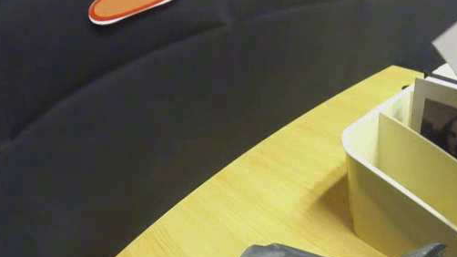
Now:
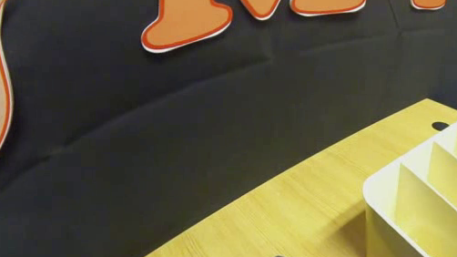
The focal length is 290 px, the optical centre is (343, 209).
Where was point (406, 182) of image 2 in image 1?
[387, 131]
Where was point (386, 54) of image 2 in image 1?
[348, 18]
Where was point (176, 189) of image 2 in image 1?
[137, 175]
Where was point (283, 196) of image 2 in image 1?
[254, 173]
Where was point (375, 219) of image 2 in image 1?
[357, 173]
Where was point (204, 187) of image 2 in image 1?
[167, 171]
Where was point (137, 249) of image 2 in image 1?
[106, 249]
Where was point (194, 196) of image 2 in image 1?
[158, 182]
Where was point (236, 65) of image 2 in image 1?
[190, 32]
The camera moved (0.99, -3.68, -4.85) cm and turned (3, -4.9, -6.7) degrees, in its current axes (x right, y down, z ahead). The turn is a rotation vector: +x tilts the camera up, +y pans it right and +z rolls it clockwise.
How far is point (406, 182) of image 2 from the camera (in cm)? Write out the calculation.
Match in image 1: (387, 131)
Lens distortion: too large to triangulate
Depth by eye ~ 42.6 cm
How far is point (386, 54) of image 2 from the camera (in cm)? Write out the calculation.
Match in image 1: (348, 18)
Lens distortion: too large to triangulate
Depth by eye ~ 58.3 cm
